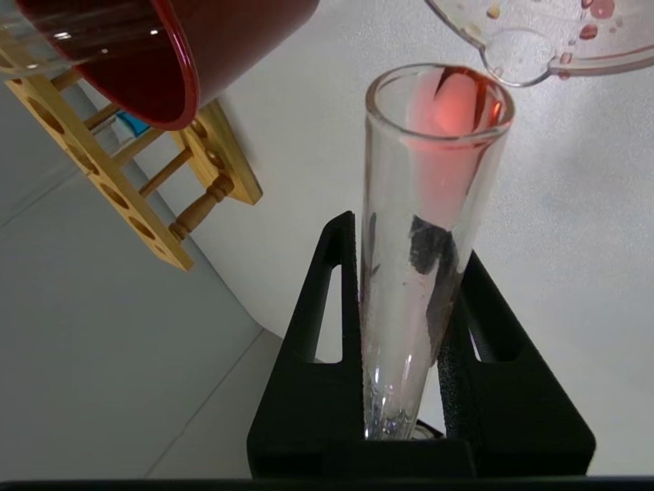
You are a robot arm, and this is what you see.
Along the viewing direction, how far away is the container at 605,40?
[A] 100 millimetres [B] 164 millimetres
A
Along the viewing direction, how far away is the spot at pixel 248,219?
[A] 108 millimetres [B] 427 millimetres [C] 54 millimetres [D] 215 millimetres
B
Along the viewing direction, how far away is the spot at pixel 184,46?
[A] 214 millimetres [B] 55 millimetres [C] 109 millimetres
C
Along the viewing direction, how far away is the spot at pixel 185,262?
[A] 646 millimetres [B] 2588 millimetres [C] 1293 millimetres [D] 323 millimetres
D
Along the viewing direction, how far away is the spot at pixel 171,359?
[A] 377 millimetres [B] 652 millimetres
B
